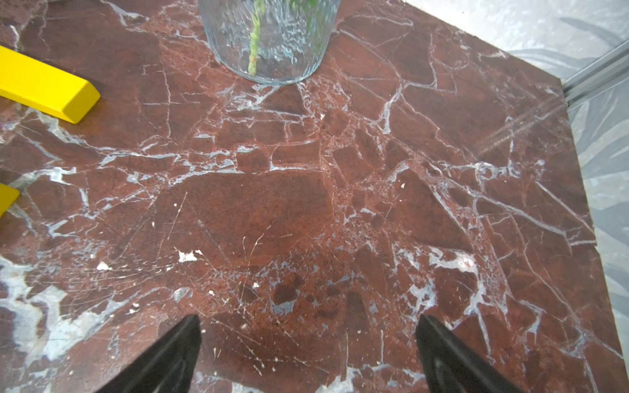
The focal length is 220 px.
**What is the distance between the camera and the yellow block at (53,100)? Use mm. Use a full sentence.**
The range from the camera to the yellow block at (53,100) is 157 mm.

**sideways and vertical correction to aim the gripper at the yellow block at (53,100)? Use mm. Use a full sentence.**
In its own frame, the gripper should go toward the yellow block at (53,100) by 182 mm left and 75 mm up.

